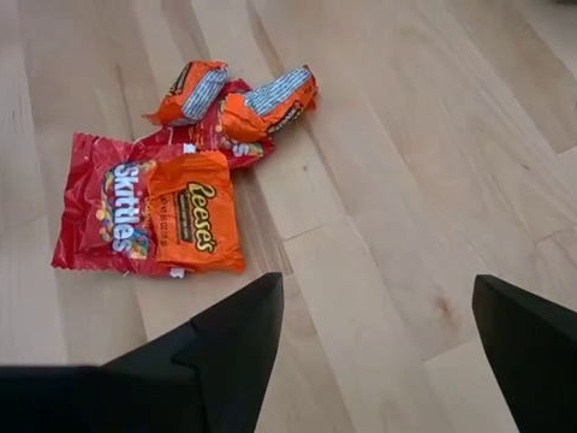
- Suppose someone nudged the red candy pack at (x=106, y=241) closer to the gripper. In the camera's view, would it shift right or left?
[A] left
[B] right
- B
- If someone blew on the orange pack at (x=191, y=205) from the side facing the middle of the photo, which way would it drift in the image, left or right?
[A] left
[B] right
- A
